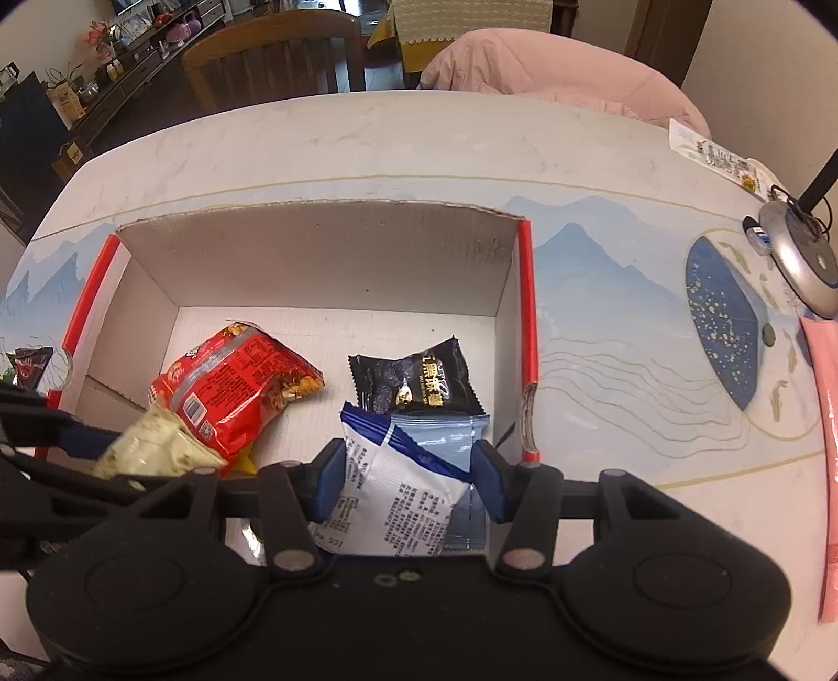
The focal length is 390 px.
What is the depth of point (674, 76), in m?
1.354
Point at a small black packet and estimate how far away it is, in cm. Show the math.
Position in the image: (432, 379)
Endpoints: (357, 396), (468, 375)
Size in pixels = √((468 - 357)² + (396 - 375)²) = 113 px
True size ≈ 7.3 cm
Distance from the camera = focal length · true size / size in pixels = 390 · 7.3 / 113 = 25.2 cm
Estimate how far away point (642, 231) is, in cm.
32.3
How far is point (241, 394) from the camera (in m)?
0.227
